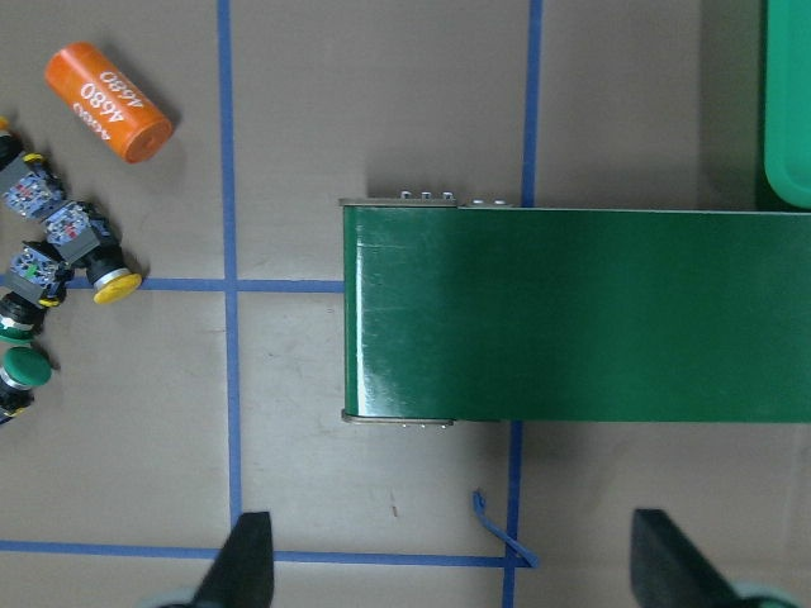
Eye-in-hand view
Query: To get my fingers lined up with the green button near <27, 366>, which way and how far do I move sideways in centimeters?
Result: left: 31.8 centimeters
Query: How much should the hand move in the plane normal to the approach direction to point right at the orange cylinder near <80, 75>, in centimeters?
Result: left: 24.7 centimeters; up: 19.4 centimeters
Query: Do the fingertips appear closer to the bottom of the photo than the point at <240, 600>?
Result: no
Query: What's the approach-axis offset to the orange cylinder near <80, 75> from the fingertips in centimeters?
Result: 27.8 centimeters
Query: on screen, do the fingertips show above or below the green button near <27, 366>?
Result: below
